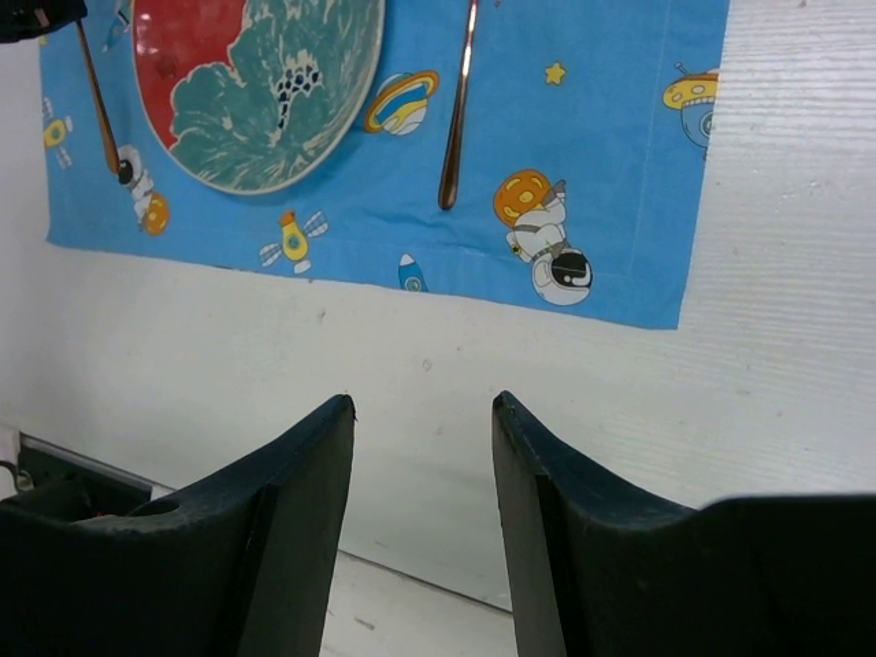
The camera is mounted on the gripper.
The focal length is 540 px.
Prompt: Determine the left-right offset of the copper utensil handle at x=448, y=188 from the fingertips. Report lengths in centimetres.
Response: Lining my fingers up with the copper utensil handle at x=448, y=188 takes a sideways move of 1.1cm right.

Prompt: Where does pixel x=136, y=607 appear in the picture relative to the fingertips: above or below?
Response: In the picture, pixel x=136, y=607 is below the fingertips.

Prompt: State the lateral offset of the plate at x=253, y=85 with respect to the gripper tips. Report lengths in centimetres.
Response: To be in line with the plate at x=253, y=85, the fingertips should slide 12.5cm left.

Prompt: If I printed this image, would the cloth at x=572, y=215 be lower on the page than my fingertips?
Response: No.

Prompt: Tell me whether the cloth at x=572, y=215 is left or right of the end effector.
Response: In this image, the cloth at x=572, y=215 sits on the gripper's right.

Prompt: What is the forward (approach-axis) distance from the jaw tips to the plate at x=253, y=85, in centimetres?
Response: Counting only the direction the gripper points, the plate at x=253, y=85 is ahead of the jaw tips by 29.7cm.

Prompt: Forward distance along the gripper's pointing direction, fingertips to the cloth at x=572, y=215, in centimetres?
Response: Only counting the approach direction, the cloth at x=572, y=215 is forward of the fingertip plane by 16.9cm.

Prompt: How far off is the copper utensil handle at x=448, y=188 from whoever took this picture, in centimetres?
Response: Measured from the camera, the copper utensil handle at x=448, y=188 is 33.7cm away.

